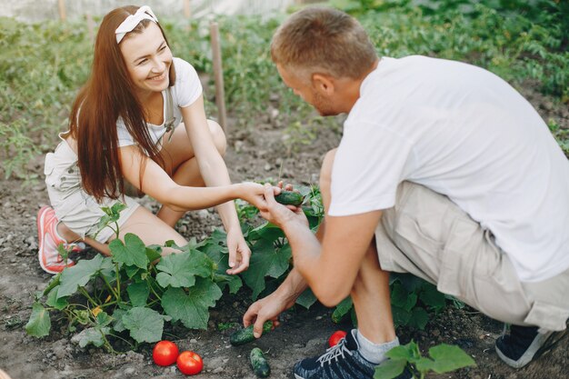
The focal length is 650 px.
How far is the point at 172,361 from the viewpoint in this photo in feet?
9.06

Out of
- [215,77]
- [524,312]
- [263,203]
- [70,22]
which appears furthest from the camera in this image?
[70,22]

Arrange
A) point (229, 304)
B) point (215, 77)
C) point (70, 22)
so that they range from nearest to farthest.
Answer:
point (229, 304)
point (215, 77)
point (70, 22)

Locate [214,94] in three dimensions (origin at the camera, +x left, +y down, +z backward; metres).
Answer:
(0.67, -0.90, -6.16)

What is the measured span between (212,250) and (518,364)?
1462 millimetres

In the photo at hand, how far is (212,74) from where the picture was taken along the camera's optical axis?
6.37m

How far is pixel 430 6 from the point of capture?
7.75 m

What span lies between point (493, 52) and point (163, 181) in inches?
154

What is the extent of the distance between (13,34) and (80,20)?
9.01 ft

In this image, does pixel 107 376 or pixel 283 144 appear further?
pixel 283 144

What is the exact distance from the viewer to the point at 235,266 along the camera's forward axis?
2971 mm

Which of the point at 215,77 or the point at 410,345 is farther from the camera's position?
the point at 215,77

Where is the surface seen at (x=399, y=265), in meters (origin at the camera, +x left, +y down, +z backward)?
(-0.41, 0.27, -2.32)

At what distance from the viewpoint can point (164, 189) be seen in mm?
2973

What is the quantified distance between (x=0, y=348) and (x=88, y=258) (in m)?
0.85

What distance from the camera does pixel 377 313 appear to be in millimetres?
2402

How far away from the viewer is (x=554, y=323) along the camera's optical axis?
7.04 ft

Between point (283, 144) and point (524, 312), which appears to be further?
point (283, 144)

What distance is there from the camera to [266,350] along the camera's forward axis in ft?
9.39

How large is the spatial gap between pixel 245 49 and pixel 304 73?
13.4 feet

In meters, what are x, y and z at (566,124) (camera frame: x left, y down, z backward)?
(-2.19, -0.51, -5.03)

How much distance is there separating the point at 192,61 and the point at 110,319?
396 centimetres

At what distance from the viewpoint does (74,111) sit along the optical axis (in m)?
3.08
